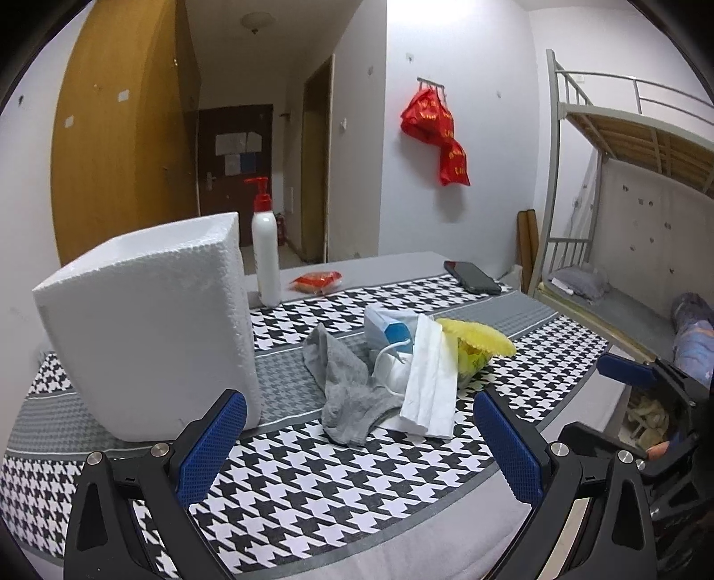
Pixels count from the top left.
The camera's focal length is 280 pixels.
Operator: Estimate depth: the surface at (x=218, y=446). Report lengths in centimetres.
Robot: That's 8.1 centimetres.
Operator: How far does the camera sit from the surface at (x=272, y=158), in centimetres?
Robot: Close to 324.8 centimetres.
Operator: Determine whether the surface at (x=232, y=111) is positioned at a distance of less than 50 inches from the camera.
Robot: no
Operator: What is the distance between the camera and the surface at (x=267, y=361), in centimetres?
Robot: Maybe 30.2 centimetres.
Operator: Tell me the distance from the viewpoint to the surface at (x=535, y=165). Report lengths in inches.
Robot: That's 71.3 inches.
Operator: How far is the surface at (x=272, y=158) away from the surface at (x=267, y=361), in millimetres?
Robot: Around 3811 millimetres.
